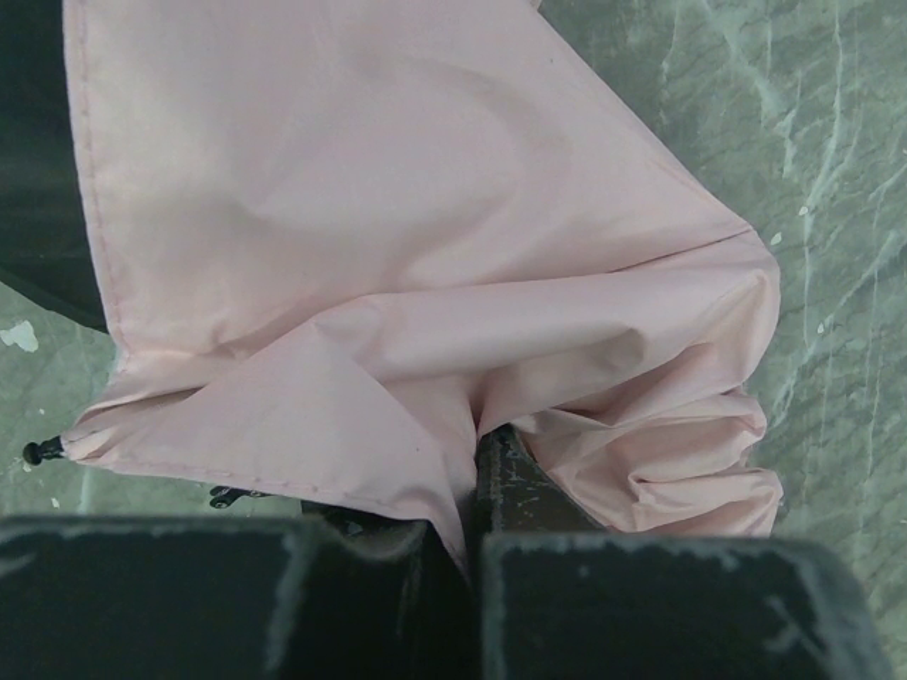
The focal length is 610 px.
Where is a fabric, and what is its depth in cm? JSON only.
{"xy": [417, 255], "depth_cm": 13.8}
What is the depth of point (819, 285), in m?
0.22
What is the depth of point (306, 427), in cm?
9.4
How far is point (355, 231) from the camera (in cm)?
13.4
